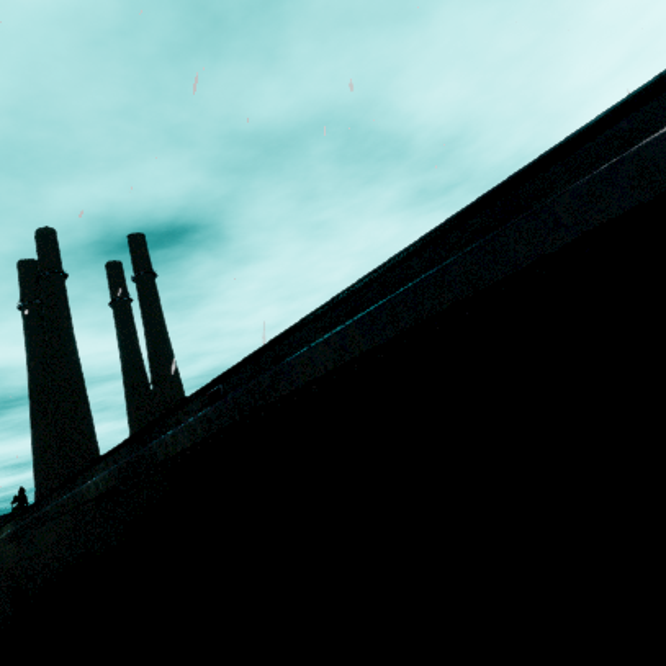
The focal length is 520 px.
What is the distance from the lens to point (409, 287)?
5.14ft

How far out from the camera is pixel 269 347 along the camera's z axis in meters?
2.18

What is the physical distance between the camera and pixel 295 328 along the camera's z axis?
202 centimetres

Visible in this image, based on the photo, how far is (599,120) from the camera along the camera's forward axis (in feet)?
3.64

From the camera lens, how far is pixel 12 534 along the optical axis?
18.4 feet

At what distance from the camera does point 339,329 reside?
5.95 ft

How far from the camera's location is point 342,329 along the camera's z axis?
1801 millimetres

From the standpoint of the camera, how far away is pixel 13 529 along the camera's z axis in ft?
18.2

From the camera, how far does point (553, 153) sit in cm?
120
